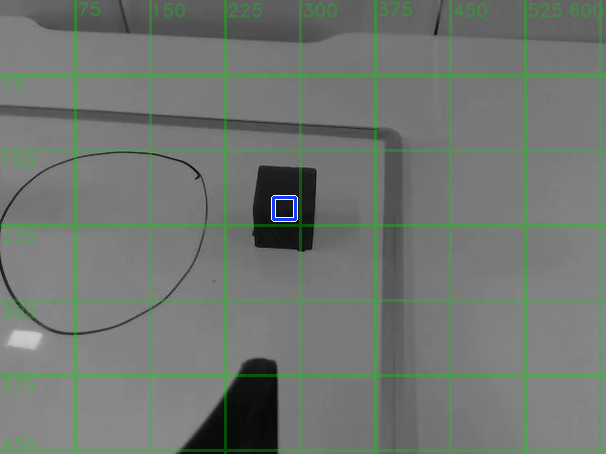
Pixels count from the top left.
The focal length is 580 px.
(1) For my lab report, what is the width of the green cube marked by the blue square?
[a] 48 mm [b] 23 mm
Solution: a
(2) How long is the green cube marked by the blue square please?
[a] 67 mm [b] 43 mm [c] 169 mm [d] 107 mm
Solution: a
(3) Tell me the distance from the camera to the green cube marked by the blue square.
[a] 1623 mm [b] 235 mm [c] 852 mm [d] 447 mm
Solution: d
